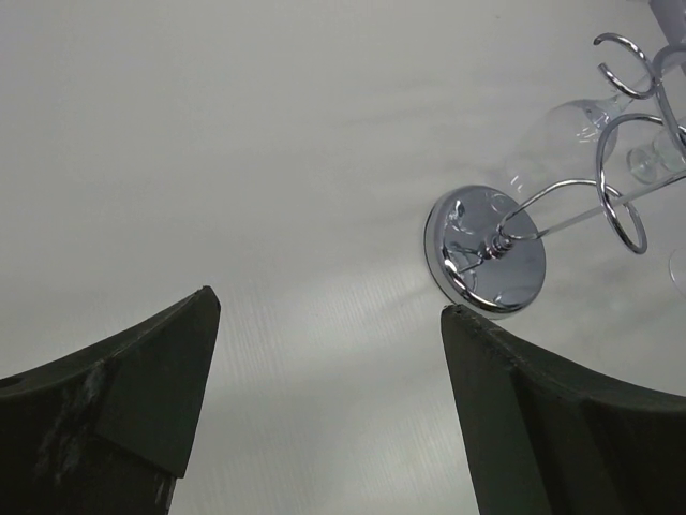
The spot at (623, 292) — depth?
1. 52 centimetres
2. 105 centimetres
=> 1
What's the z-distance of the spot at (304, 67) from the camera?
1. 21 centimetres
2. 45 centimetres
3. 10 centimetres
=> 2
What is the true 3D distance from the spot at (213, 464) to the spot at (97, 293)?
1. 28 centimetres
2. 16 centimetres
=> 2
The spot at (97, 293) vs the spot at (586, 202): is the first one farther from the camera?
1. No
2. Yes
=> 1
